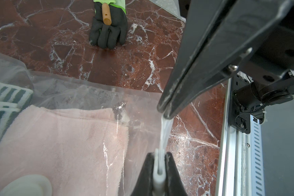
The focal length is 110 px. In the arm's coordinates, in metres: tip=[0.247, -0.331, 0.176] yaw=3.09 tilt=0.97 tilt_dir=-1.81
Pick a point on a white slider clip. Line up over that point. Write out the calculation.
White slider clip: at (158, 179)
Going straight down, the gripper lands at: (159, 157)
Error right in the picture ≈ -0.007 m
Error up in the picture ≈ -0.010 m
Picture right, in the arm's axes = (cos(yaw), sin(yaw)) = (cos(3.09), sin(3.09)) = (-0.999, 0.052)
Picture up, in the arm's axes = (-sin(yaw), cos(yaw)) = (-0.052, -0.999)
Move = error right * picture right + error up * picture up = -0.007 * (-0.999, 0.052) + (-0.010) * (-0.052, -0.999) = (0.008, 0.010) m
New position = tip + move = (0.247, -0.331) + (0.008, 0.010) = (0.255, -0.321) m
Distance to move = sqrt(0.008^2 + 0.010^2) = 0.013 m
Lined up to begin with (within 0.02 m)? 0.013 < 0.02, so yes
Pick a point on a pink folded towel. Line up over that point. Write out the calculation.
Pink folded towel: at (59, 142)
Going straight down, the gripper lands at: (159, 157)
Error right in the picture ≈ -0.132 m
Error up in the picture ≈ 0.019 m
Picture right, in the arm's axes = (cos(yaw), sin(yaw)) = (cos(3.09), sin(3.09)) = (-0.999, 0.052)
Picture up, in the arm's axes = (-sin(yaw), cos(yaw)) = (-0.052, -0.999)
Move = error right * picture right + error up * picture up = -0.132 * (-0.999, 0.052) + 0.019 * (-0.052, -0.999) = (0.131, -0.026) m
New position = tip + move = (0.247, -0.331) + (0.131, -0.026) = (0.378, -0.357) m
Distance to move = sqrt(0.131^2 + (-0.026)^2) = 0.134 m
Lined up to begin with (within 0.02 m)? 0.134 >= 0.02, so no
